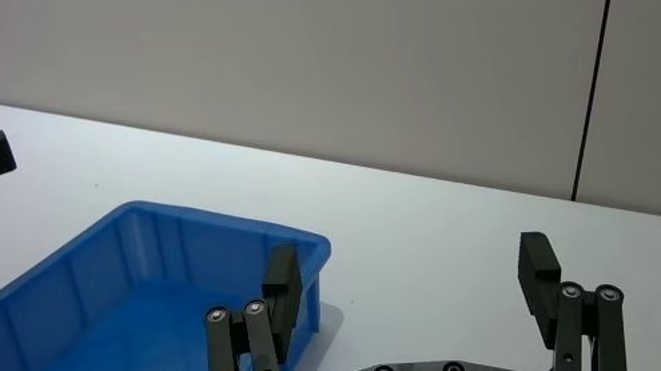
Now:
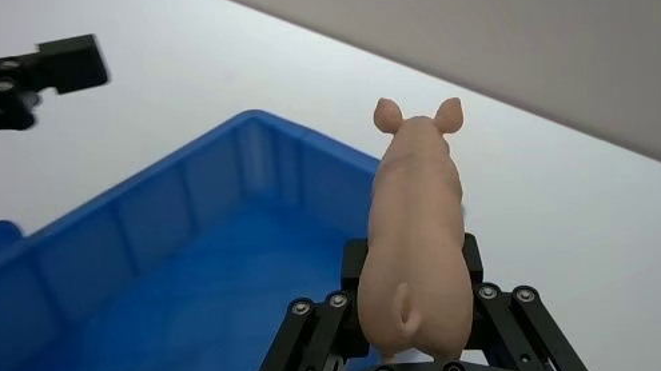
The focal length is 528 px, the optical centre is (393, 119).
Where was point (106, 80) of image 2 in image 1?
[16, 166]
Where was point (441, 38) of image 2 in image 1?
[293, 121]
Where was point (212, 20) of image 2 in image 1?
[68, 141]
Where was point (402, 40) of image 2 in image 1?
[259, 129]
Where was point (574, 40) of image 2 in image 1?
[402, 103]
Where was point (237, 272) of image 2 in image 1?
[135, 352]
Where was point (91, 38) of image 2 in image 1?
[1, 133]
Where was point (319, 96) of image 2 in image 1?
[189, 190]
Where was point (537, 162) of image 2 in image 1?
[391, 207]
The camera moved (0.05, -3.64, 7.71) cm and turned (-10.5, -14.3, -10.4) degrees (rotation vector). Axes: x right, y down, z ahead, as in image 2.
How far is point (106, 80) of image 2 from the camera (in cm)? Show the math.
Same point in image 1: (16, 166)
Lens distortion: small
Corrected for the turn = (16, 166) rotated by (10.5, 14.3, 10.4) degrees = (191, 19)
Parallax in x = 191 - 106 = 85 px
Pixels from centre = 191 - 393 = -202 px
Depth = (focal length * move right - pixels from centre * move ahead) / parallax = (528 * 0.05 - (-202) * 7.71) / 85 = (26.4 - (-1557.42)) / 85 = 1583.82 / 85 = 18.6 cm
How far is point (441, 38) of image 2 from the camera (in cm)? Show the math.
Same point in image 1: (293, 121)
Lens distortion: small
Corrected for the turn = (293, 121) rotated by (10.5, 14.3, 10.4) degrees = (435, 18)
Parallax in y = 18 - 38 = -20 px
Pixels from centre = 18 - 119 = -101 px
Depth = (focal length * move down - pixels from centre * move ahead) / parallax = (528 * (-3.64) - (-101) * 7.71) / (-20) = (-1921.92 - (-778.71)) / (-20) = -1143.21 / (-20) = 57.2 cm
